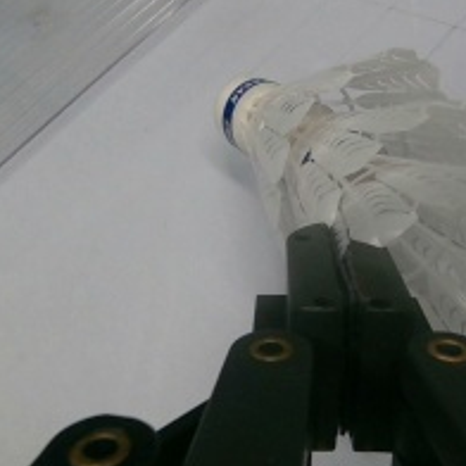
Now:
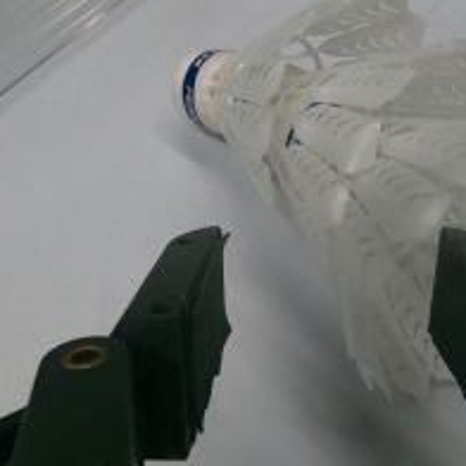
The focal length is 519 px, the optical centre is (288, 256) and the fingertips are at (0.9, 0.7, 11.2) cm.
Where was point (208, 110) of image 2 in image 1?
[242, 132]
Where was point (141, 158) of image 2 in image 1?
[185, 170]
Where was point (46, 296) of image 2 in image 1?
[106, 292]
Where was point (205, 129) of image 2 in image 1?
[238, 148]
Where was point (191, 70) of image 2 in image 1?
[233, 95]
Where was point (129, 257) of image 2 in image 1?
[176, 261]
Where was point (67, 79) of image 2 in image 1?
[125, 90]
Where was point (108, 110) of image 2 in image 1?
[159, 122]
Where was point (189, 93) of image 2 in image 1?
[228, 117]
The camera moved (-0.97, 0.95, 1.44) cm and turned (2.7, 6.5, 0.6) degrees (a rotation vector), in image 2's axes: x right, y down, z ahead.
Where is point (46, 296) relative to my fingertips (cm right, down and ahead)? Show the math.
Match in image 1: (106, 292)
Lens distortion: small
With the camera's turn undone = (106, 292) rotated by (-2.7, -6.5, -0.6) degrees = (36, 321)
Shift in y = 321 - 296 = 25 px
Pixels from centre = 321 - 256 = 65 px
Depth = (focal length · move down - pixels from centre · move ahead) / shift = (519 · 0.95 - 65 · 1.44) / 25 = (493.05 - 93.6) / 25 = 399.45 / 25 = 16.0 cm
Right of the camera = (x - centre x) · depth / focal length = (46 - 288) · 16.0 / 519 = -7.5 cm
Down from the camera = (y - centre y) · depth / focal length = (296 - 256) · 16.0 / 519 = 1.2 cm
From the fingertips = (right, down, depth) - fingertips = (-7.5, 1.2, 16.0) - (0.9, 0.7, 11.2) = (-8.4, 0.5, 4.8) cm
Between the fingers? no
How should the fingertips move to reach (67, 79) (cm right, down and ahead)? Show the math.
Match in image 1: (125, 90)
Lens distortion: small
With the camera's turn undone = (125, 90) rotated by (-2.7, -6.5, -0.6) degrees = (59, 112)
Shift in y = 112 - 79 = 33 px
Pixels from centre = 112 - 256 = -144 px
Depth = (focal length · move down - pixels from centre · move ahead) / shift = (519 · 0.95 - (-144) · 1.44) / 33 = (493.05 - (-207.36)) / 33 = 700.41 / 33 = 21.2 cm
Right of the camera = (x - centre x) · depth / focal length = (67 - 288) · 21.2 / 519 = -9.0 cm
Down from the camera = (y - centre y) · depth / focal length = (79 - 256) · 21.2 / 519 = -7.2 cm
From the fingertips = (right, down, depth) - fingertips = (-9.0, -7.2, 21.2) - (0.9, 0.7, 11.2) = (-9.9, -7.9, 10.0) cm
Between the fingers? no
